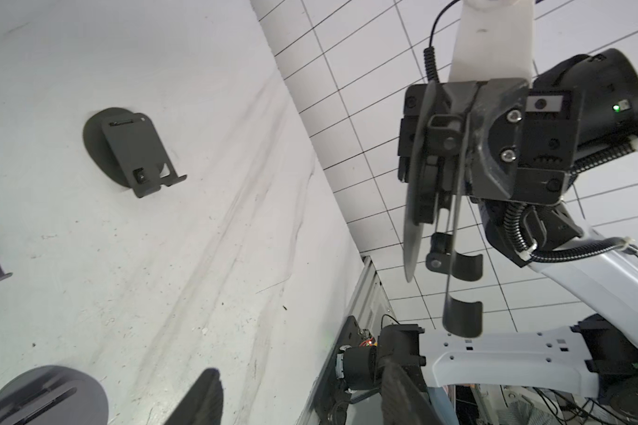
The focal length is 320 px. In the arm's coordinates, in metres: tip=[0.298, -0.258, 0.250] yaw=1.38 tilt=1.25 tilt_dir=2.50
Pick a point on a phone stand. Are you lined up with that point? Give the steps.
Phone stand: at (414, 189)
Where the gripper would land if it went straight down: (289, 378)
Offset right in the picture ~ 0.050 m
Offset up in the picture ~ 0.076 m
Picture right, in the arm's axes = (cos(yaw), sin(yaw)) = (cos(1.38), sin(1.38)) = (0.190, 0.982)
Picture up, in the arm's axes = (-sin(yaw), cos(yaw)) = (-0.982, 0.190)
Move = offset right * picture right + offset up * picture up = 0.050 * (0.190, 0.982) + 0.076 * (-0.982, 0.190) = (-0.065, 0.064) m
New position = tip + move = (0.298, -0.258) + (-0.065, 0.064) = (0.233, -0.194) m
Distance to move = sqrt((-0.065)**2 + 0.064**2) = 0.091 m
Lined up (within 0.02 m)? 0.091 >= 0.02, so no
